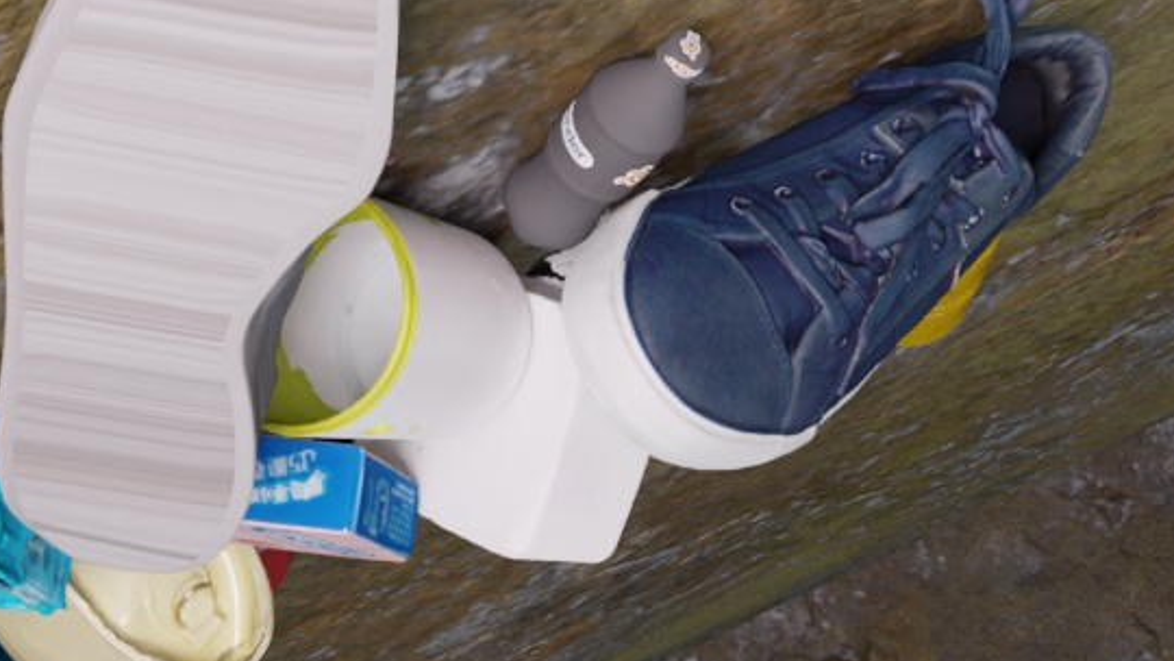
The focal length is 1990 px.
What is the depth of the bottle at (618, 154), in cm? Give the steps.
Endpoints: (701, 36), (520, 239)
True size ≈ 9.4 cm
Apparent size = √((701 - 520)² + (239 - 36)²) = 272 px
Distance from the camera = focal length · true size / apparent size = 1990 · 9.4 / 272 = 68.8 cm
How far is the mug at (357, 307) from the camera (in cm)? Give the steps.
Endpoints: (280, 325), (531, 325)
True size ≈ 8.6 cm
Apparent size = 531 - 280 = 251 px
Distance from the camera = focal length · true size / apparent size = 1990 · 8.6 / 251 = 68.2 cm
